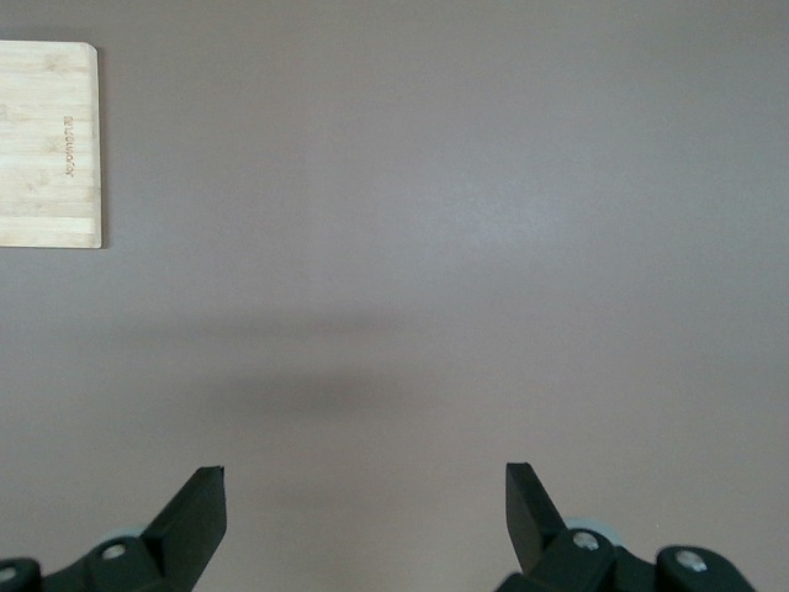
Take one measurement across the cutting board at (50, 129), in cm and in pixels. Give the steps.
True size ≈ 23.4 cm
Endpoints: (50, 42), (50, 246)
Apparent size = 246 - 42 = 204 px
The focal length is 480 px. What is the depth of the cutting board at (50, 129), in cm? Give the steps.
Depth = focal length × true size / apparent size = 480 × 23.4 / 204 = 55.1 cm
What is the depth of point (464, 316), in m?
0.58
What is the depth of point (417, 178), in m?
0.56
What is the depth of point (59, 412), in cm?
59.5
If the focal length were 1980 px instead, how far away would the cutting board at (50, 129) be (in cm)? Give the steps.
Depth = focal length × true size / apparent size = 1980 × 23.4 / 204 = 227.1 cm
